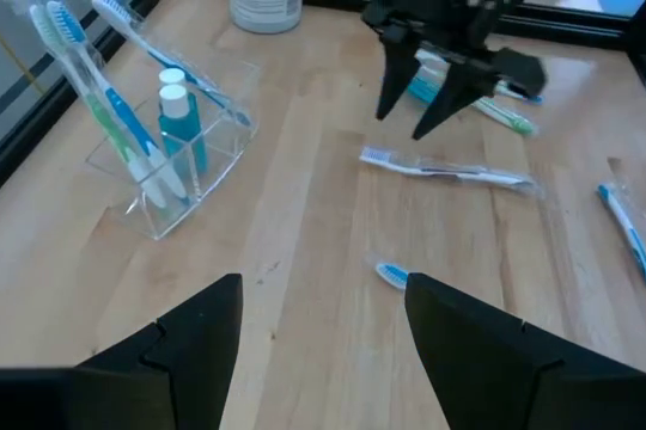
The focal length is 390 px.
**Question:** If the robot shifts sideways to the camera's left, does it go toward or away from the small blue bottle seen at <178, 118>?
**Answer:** toward

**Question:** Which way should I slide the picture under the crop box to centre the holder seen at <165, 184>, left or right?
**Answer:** right

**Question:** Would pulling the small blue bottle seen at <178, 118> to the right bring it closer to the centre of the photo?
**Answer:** yes

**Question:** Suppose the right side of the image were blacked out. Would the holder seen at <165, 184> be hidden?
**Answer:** no

